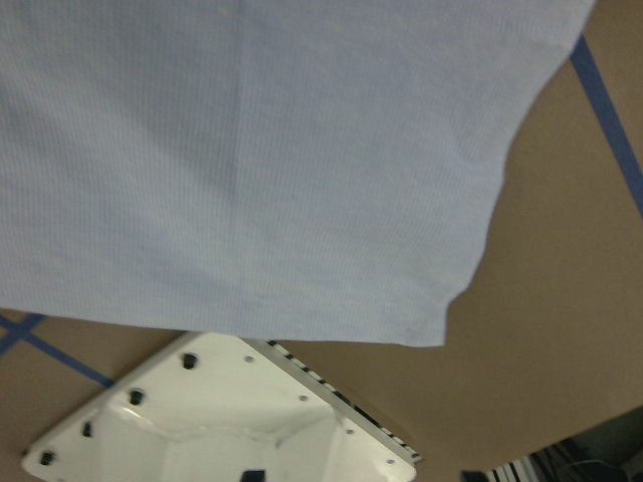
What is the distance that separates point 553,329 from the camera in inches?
14.29

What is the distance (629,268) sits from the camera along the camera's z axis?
0.330 metres

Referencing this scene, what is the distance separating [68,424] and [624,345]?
471 millimetres

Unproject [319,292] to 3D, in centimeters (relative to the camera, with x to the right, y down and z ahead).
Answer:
(-0.2, 3.7, 32.4)

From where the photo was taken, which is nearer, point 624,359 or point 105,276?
point 105,276

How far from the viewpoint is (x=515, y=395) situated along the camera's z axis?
1.348 feet

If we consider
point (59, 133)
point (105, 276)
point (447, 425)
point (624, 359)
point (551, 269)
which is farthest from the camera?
point (447, 425)

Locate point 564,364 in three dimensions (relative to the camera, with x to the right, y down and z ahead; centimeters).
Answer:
(20.1, 10.4, 38.7)

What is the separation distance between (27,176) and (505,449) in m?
0.467

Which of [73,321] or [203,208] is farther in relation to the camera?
[73,321]

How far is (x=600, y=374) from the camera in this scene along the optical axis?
39.5cm

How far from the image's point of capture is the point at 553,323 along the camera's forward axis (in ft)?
1.179

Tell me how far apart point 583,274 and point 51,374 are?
1.357 ft

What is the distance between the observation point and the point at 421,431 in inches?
17.40

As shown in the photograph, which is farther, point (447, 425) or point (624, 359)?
point (447, 425)

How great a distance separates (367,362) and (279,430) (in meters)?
0.111

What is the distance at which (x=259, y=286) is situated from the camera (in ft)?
1.031

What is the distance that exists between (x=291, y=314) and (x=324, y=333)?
3.2 centimetres

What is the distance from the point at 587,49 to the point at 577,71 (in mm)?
11

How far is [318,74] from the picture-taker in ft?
0.772

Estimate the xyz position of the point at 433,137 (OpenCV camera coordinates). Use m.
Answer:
(0.062, -0.057, 0.259)

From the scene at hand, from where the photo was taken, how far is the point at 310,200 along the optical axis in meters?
0.274

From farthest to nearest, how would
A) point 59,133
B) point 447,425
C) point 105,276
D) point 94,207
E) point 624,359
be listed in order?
point 447,425 > point 624,359 > point 105,276 > point 94,207 > point 59,133
